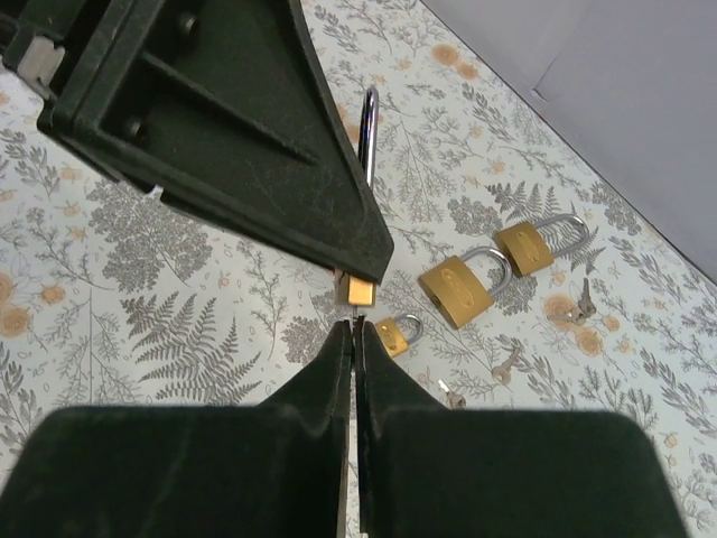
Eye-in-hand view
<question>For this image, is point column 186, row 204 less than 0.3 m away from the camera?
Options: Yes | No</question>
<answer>Yes</answer>
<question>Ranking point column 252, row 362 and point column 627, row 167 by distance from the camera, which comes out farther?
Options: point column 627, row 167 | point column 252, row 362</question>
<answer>point column 627, row 167</answer>
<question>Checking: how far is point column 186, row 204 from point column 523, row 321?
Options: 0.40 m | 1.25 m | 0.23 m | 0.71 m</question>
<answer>0.40 m</answer>
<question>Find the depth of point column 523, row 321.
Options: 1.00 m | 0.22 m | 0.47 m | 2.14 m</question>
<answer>0.47 m</answer>
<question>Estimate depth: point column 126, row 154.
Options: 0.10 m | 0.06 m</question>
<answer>0.10 m</answer>
